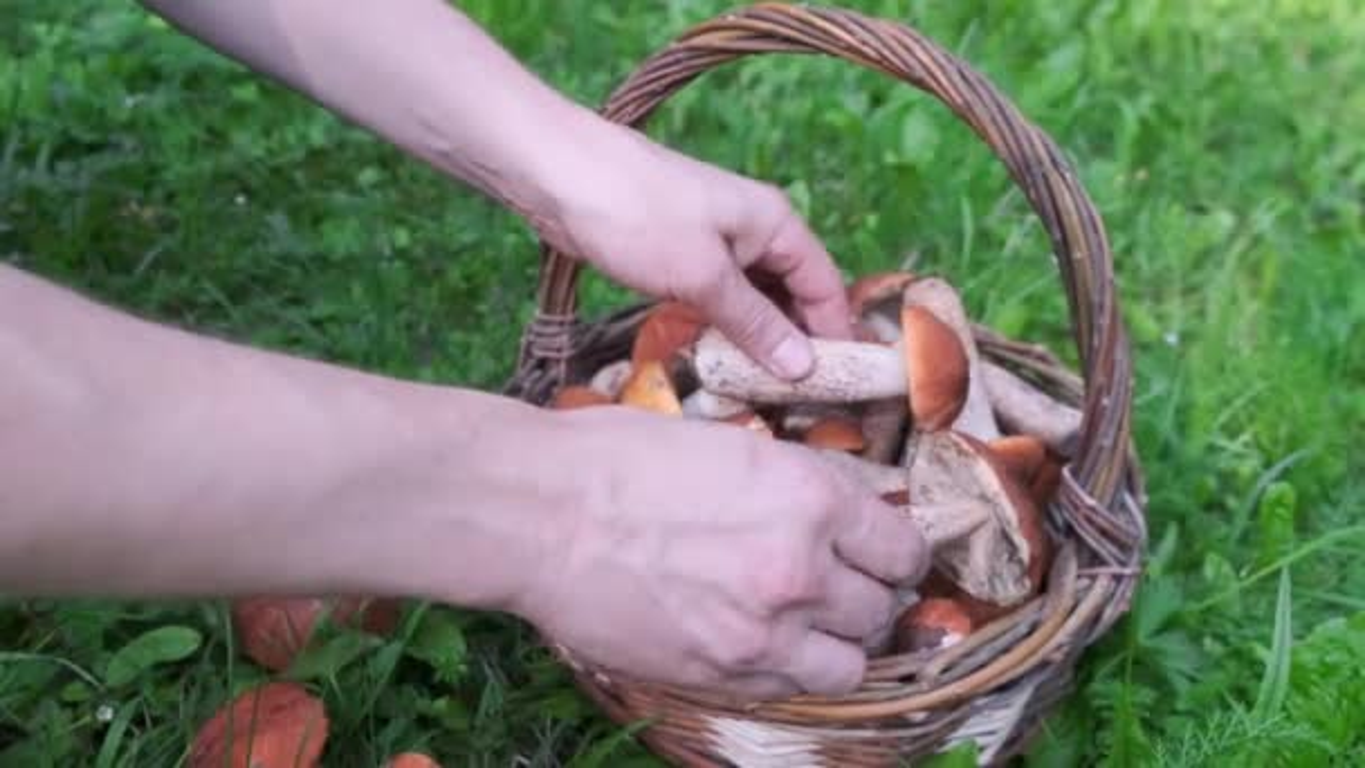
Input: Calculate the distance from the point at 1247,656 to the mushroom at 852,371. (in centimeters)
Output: Approximately 26.5 cm.
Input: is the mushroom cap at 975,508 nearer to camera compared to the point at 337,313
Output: Yes.
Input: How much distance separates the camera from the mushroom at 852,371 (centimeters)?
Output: Approximately 115.1 cm.
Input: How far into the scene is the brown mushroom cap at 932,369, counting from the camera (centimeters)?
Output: Approximately 112.8 cm.
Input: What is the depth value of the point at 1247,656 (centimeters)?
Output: Approximately 123.0 cm.
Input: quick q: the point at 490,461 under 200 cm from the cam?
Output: Yes.
